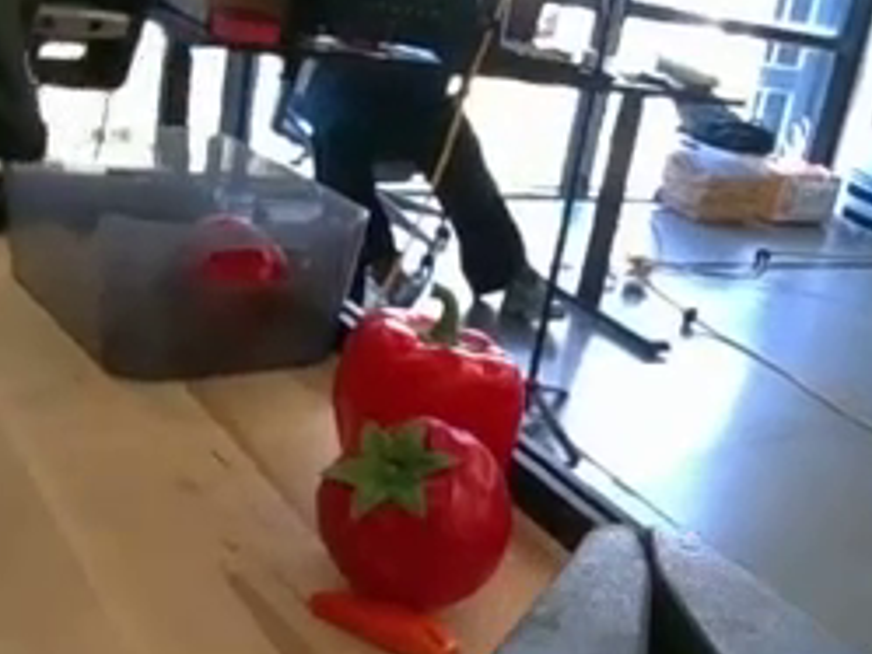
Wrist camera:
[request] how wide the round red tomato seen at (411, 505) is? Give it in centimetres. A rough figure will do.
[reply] 7 cm.
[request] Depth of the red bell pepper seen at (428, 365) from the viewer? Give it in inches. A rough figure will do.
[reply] 18 in.
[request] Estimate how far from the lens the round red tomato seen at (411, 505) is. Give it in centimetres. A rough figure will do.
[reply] 38 cm.
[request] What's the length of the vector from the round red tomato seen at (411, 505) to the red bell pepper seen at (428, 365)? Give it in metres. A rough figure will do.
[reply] 0.08 m.
